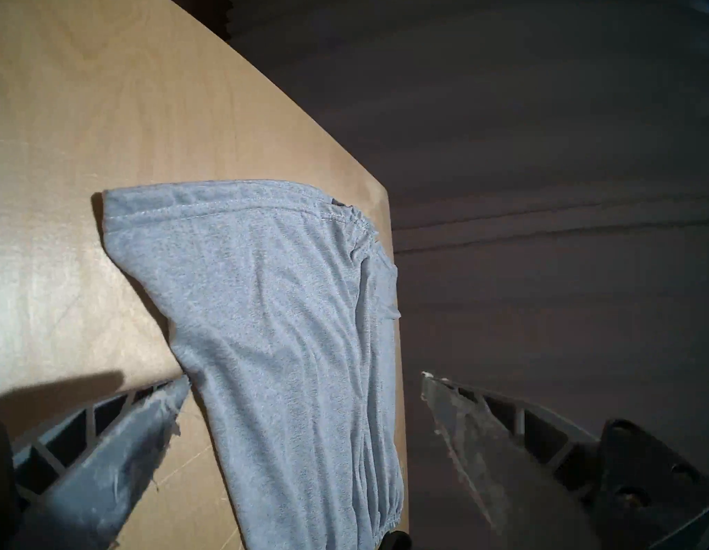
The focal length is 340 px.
From the camera's point of view, which is nearer: the grey leg at <284, 332> or the surface at <552, 239>?
a) the surface at <552, 239>
b) the grey leg at <284, 332>
=> b
How far away from the viewer does the surface at <122, 374> sit?
a) 241 mm
b) 884 mm
c) 462 mm
d) 126 mm
=> d
camera to the surface at <290, 235> distance pls
a) 157 mm
b) 270 mm
=> b
How far are the grey leg at <284, 332> and the surface at <552, 239> from each other?
a) 999 mm
b) 2069 mm
c) 482 mm
=> a
How far does the surface at <71, 178> lie from the point of view of this shot?
a) 59 mm
b) 113 mm
=> b
How far away from the viewer does the surface at <343, 196> sit?
a) 404 mm
b) 279 mm
c) 586 mm
=> a
What's the z-distance of the surface at <188, 129> from the camera?
a) 177 mm
b) 118 mm
=> a
